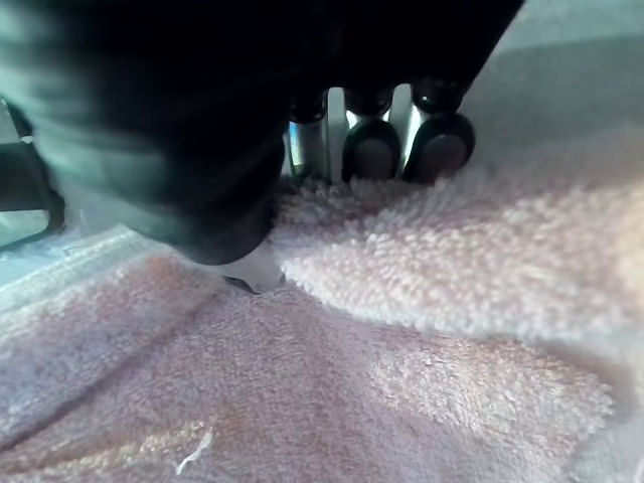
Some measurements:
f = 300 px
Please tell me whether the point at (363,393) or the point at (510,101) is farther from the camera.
the point at (510,101)
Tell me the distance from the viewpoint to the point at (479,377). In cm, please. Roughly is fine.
11 centimetres
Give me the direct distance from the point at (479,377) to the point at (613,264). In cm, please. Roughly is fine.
6 centimetres
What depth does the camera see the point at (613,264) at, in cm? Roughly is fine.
10 centimetres
